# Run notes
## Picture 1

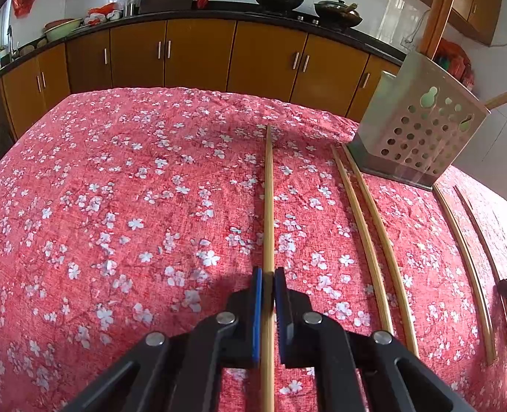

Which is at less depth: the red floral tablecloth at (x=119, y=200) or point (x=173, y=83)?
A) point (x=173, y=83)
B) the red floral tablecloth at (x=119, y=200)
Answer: B) the red floral tablecloth at (x=119, y=200)
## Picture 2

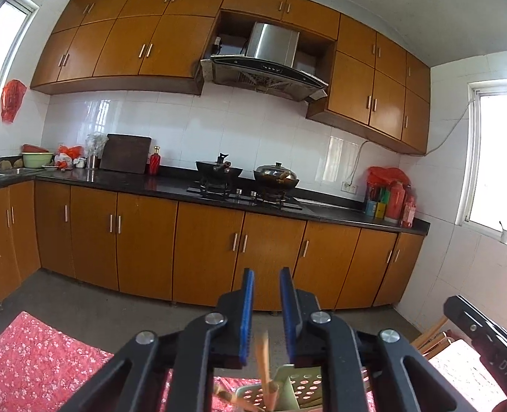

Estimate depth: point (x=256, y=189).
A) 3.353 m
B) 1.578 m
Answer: B) 1.578 m
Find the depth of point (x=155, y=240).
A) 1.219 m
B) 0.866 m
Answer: A) 1.219 m
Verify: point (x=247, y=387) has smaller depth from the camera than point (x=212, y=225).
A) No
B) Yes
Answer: B) Yes
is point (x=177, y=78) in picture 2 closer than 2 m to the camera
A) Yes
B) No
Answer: A) Yes
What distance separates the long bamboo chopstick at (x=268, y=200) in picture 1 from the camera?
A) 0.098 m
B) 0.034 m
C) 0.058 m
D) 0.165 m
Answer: D) 0.165 m
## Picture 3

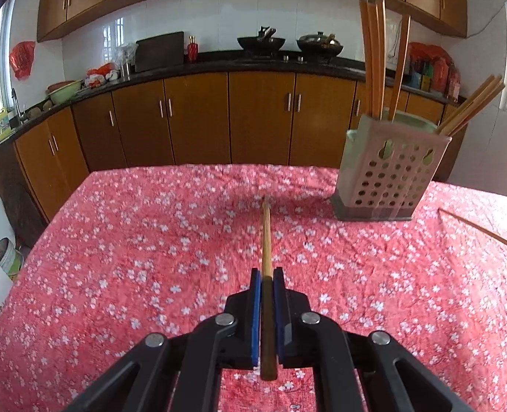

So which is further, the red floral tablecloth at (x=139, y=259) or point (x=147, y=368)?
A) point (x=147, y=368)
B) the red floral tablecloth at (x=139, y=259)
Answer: B) the red floral tablecloth at (x=139, y=259)
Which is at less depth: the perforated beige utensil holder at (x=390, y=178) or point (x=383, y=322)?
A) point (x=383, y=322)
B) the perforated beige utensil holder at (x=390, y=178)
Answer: A) point (x=383, y=322)
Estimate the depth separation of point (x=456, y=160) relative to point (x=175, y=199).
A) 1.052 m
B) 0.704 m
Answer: A) 1.052 m
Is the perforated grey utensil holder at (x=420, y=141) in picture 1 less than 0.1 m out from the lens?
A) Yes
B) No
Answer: B) No
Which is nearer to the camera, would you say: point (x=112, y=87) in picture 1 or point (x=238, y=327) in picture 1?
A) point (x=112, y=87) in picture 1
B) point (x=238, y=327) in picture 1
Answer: B) point (x=238, y=327) in picture 1
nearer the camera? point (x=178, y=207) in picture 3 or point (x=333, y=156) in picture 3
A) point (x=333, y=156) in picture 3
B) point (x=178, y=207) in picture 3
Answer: B) point (x=178, y=207) in picture 3
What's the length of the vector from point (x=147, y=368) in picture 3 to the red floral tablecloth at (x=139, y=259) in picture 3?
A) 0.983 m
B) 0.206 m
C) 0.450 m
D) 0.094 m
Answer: B) 0.206 m
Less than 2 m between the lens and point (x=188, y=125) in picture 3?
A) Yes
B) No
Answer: A) Yes
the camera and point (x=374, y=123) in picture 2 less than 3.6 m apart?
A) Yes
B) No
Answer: A) Yes
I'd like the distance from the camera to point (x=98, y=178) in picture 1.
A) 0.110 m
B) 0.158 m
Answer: B) 0.158 m
